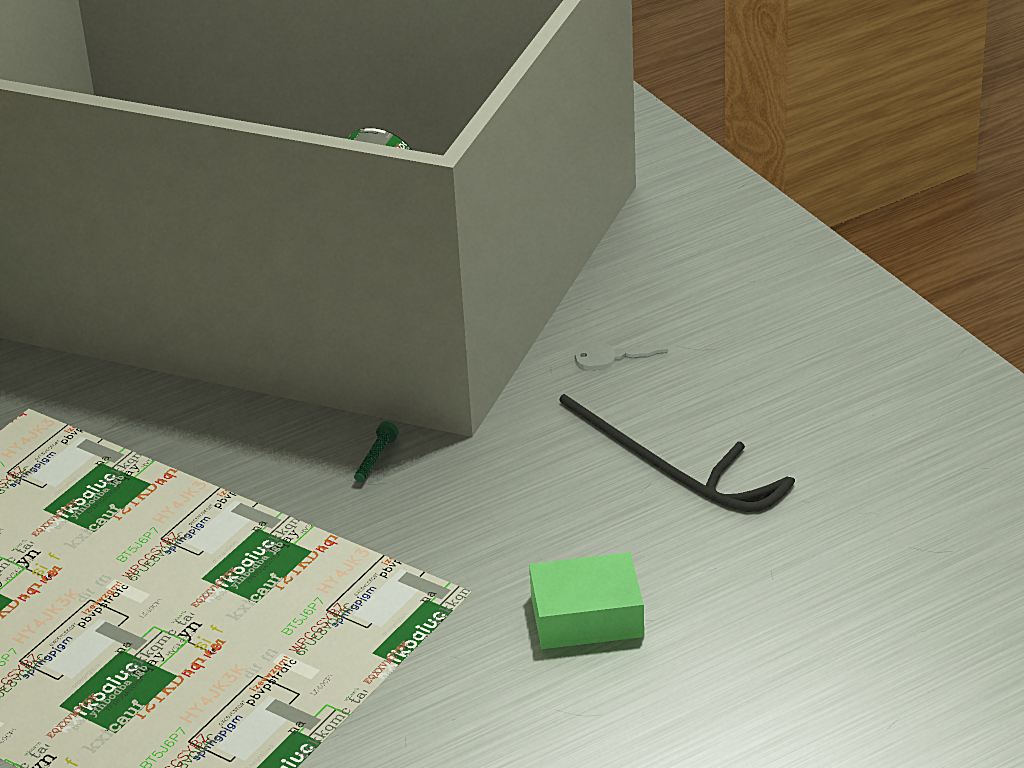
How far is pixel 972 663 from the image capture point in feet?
4.067

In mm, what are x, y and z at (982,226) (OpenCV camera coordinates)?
(557, -187, 3092)

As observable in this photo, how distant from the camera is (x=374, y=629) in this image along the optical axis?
4.196ft

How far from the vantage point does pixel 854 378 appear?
1.423 metres

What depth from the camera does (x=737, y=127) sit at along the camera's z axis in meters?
3.073

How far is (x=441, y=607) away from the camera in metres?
1.289

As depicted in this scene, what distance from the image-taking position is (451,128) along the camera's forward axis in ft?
5.264

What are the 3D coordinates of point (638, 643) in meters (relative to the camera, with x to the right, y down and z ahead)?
(0.061, 0.125, 1.262)

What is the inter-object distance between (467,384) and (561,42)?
0.195m

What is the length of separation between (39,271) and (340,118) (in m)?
0.262

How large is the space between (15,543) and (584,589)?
0.303 meters

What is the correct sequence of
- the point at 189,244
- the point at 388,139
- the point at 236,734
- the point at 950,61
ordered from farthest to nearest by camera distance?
the point at 950,61 > the point at 388,139 > the point at 189,244 > the point at 236,734

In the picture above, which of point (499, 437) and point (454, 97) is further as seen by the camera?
point (454, 97)

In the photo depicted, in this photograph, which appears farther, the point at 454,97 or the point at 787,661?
the point at 454,97

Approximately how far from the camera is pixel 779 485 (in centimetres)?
134.6

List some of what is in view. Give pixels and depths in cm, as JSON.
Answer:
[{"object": "bolt", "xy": [384, 437], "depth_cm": 138.9}]

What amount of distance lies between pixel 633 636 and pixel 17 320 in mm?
432

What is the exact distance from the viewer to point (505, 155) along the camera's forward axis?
4.474 ft
